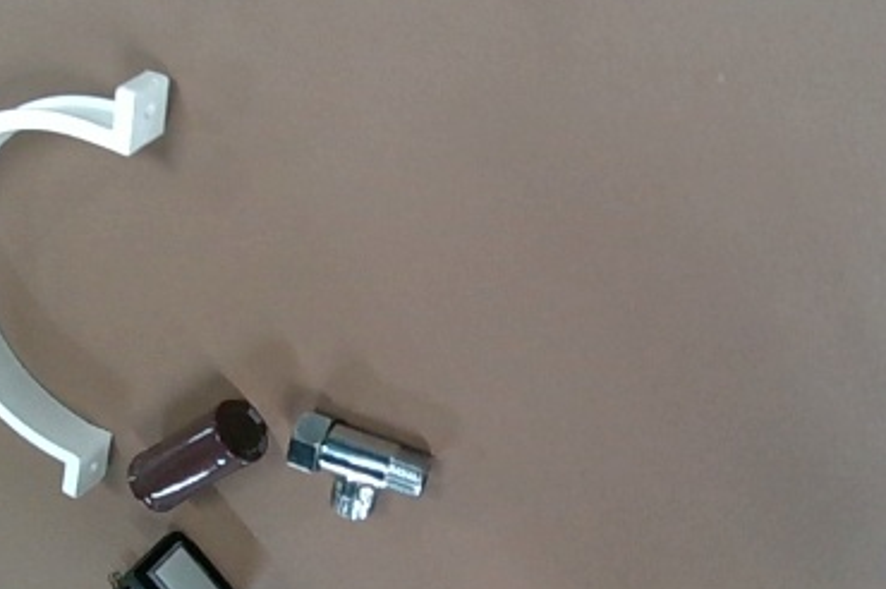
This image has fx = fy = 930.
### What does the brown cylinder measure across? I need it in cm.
2.7

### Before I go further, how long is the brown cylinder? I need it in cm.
6.7

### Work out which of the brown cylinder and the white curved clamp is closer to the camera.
white curved clamp

